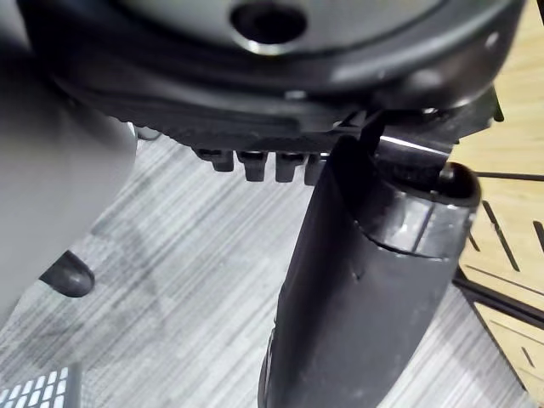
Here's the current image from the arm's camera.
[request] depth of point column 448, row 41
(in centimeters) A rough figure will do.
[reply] Close to 4 cm.
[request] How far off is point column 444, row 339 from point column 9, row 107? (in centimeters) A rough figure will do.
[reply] About 136 cm, straight-line.
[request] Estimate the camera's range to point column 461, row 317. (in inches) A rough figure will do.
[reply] It's roughly 42 in from the lens.
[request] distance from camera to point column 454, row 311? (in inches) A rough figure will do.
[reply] Roughly 41 in from the viewpoint.
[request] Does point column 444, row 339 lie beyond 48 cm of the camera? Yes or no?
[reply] Yes.
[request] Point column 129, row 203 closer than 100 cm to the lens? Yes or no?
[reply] Yes.
